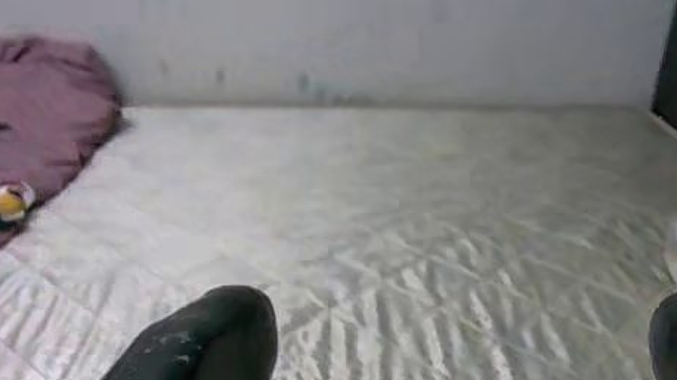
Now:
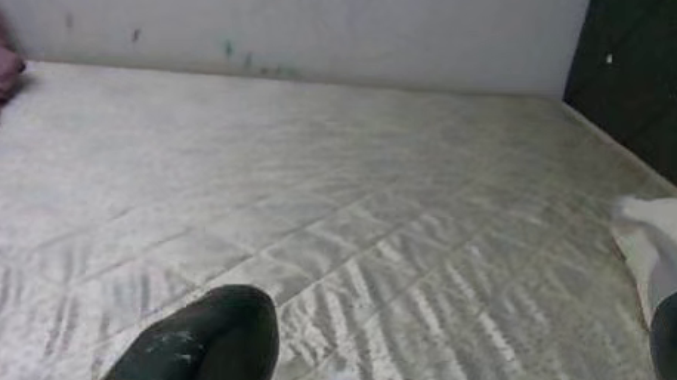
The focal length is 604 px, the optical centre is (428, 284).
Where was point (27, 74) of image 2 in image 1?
[124, 120]
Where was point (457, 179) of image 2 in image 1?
[509, 201]
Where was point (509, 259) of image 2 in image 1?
[543, 287]
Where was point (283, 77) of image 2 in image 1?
[356, 105]
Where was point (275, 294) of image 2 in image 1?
[282, 323]
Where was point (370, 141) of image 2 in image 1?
[426, 164]
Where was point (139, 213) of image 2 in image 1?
[182, 244]
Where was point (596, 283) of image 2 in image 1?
[641, 314]
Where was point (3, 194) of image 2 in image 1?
[73, 229]
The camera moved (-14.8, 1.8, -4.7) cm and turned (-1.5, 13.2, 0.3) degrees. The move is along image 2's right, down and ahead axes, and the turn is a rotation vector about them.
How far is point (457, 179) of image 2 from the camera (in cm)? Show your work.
Match in image 1: (509, 201)
Lens distortion: small
Corrected for the turn = (509, 201) rotated by (1.5, -13.2, -0.3) degrees = (369, 185)
Disparity in x = 369 − 457 = -88 px
Pixels from centre = 369 − 428 = -59 px
Depth = (focal length × move right − pixels from centre × move ahead) ÷ disparity = (604 × (-14.8) − (-59) × (-4.7)) ÷ (-88) = (-8939.2 − 277.3) ÷ (-88) = -9216.5 ÷ (-88) = 104.7 cm
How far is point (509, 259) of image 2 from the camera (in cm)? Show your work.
Match in image 1: (543, 287)
Lens distortion: small
Corrected for the turn = (543, 287) rotated by (1.5, -13.2, -0.3) degrees = (402, 271)
Disparity in x = 402 − 509 = -107 px
Pixels from centre = 402 − 428 = -26 px
Depth = (focal length × move right − pixels from centre × move ahead) ÷ disparity = (604 × (-14.8) − (-26) × (-4.7)) ÷ (-107) = (-8939.2 − 122.2) ÷ (-107) = -9061.4 ÷ (-107) = 84.7 cm
